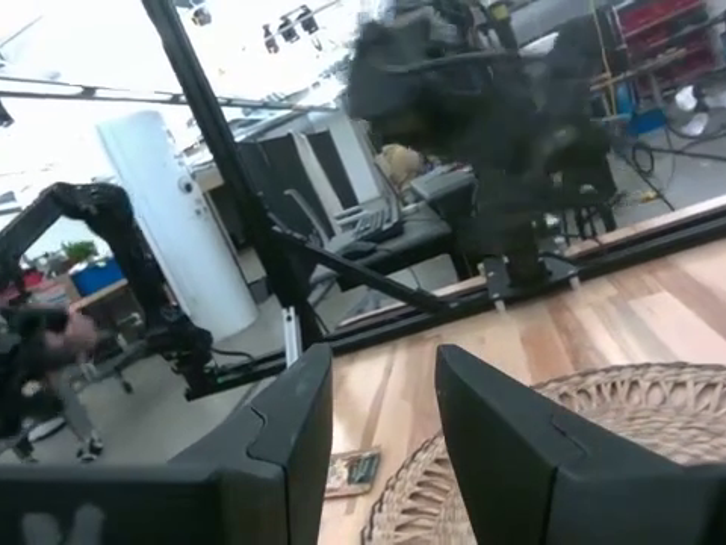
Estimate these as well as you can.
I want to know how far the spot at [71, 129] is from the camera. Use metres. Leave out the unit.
3.995
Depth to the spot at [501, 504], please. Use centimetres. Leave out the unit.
7.5
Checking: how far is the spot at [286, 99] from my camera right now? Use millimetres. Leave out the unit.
4691
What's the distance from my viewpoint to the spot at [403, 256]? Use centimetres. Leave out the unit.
111.5
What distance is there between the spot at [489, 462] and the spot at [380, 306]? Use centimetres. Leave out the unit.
81.2
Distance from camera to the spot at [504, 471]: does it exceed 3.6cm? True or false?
true
